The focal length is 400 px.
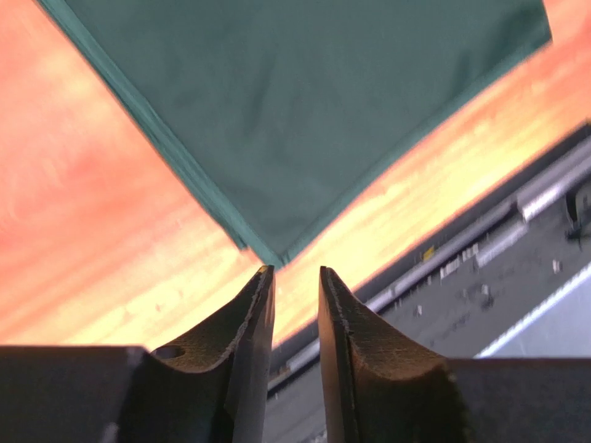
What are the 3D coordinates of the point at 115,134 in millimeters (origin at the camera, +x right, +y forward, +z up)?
(-90, 200, 44)

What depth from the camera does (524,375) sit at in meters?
0.031

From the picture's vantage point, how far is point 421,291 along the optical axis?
0.323 m

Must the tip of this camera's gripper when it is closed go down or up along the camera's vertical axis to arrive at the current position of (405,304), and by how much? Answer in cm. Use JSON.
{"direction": "down", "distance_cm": 4.7}

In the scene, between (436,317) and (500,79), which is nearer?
(500,79)

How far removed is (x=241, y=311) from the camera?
98 mm

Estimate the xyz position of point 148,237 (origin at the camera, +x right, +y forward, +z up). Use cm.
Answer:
(-8.3, 22.5, -0.9)

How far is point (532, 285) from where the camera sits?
370 mm

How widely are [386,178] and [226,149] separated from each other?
0.111 meters

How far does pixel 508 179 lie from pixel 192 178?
0.249 meters

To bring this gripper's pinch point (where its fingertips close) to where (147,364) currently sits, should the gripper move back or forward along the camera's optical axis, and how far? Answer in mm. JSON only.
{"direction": "back", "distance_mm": 117}

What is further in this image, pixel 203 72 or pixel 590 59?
pixel 590 59

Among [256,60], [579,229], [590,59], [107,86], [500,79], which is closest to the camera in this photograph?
[107,86]

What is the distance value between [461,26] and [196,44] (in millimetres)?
167

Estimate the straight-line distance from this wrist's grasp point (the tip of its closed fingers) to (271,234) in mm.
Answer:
107

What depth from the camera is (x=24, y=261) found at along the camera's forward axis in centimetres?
20.5

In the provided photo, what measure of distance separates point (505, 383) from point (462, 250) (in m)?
0.319

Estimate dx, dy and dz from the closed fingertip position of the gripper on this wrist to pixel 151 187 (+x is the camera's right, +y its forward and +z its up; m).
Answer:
(-0.078, 0.067, 0.039)

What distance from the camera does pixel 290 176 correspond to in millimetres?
244

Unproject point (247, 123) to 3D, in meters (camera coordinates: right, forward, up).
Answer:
(-0.027, 0.223, 0.055)

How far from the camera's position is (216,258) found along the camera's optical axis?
245 mm

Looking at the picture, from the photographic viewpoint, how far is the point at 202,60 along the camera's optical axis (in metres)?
0.203

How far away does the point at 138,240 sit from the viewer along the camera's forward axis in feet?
0.734

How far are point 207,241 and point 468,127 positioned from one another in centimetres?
19.7

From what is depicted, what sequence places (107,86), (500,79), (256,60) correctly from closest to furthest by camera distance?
(107,86)
(256,60)
(500,79)

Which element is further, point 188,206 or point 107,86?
point 188,206

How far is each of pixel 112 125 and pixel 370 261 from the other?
7.49 inches
